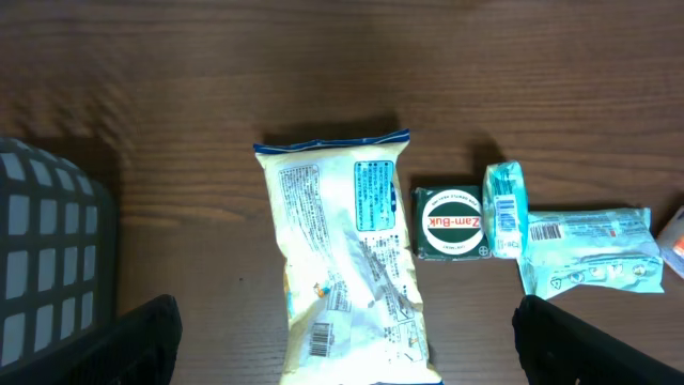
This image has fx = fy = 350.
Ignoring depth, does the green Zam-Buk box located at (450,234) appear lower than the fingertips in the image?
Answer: No.
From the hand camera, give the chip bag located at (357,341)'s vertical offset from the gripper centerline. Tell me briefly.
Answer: You need 15.1 centimeters down.
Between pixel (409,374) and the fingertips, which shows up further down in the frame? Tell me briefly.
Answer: In the frame, pixel (409,374) appears further down.
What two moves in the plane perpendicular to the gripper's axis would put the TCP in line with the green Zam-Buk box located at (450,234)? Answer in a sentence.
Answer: It's 9.1 centimeters right and 9.0 centimeters down in the gripper's frame.
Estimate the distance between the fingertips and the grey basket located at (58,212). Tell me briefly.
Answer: Something like 23.9 centimeters.
